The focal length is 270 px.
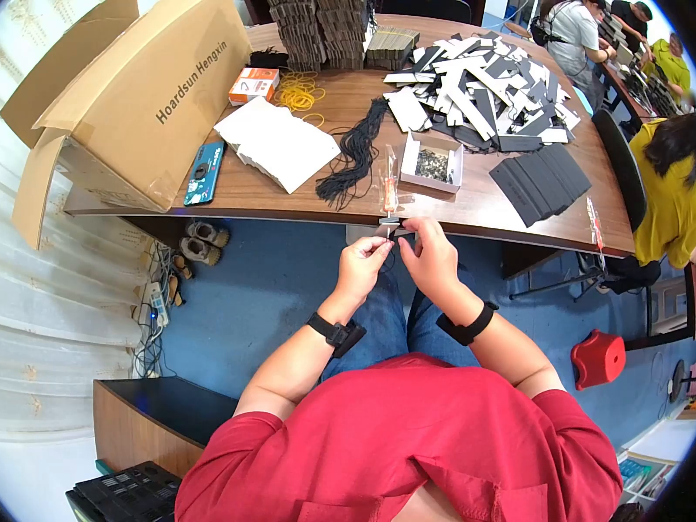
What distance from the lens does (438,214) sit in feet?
1.379

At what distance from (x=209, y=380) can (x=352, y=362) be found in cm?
93.7

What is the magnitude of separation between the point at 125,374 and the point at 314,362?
1.272m

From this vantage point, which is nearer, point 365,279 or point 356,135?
point 365,279

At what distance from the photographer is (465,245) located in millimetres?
1202

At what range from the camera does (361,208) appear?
440mm

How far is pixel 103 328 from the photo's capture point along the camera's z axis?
0.814 m

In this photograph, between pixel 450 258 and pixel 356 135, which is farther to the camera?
pixel 356 135

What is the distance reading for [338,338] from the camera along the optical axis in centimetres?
40.8

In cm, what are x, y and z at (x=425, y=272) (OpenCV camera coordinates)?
(11.2, 1.7, 37.6)

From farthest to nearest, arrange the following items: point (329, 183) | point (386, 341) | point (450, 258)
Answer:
point (386, 341), point (329, 183), point (450, 258)

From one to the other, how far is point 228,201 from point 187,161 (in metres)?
0.165

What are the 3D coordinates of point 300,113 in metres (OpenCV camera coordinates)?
(-0.098, -0.322, 0.516)

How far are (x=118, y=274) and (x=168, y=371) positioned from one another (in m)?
0.551

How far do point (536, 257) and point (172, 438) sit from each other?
1.619m

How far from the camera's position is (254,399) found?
32.9 cm

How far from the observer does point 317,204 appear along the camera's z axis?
44.6cm

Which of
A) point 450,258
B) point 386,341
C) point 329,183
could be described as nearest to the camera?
point 450,258

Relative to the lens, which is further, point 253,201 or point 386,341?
point 386,341

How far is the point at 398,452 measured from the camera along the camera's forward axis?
0.183 m

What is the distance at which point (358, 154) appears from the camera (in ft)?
1.500

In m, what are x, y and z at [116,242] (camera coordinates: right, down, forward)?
(-1.078, -0.076, 0.907)

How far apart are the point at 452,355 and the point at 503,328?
198 mm
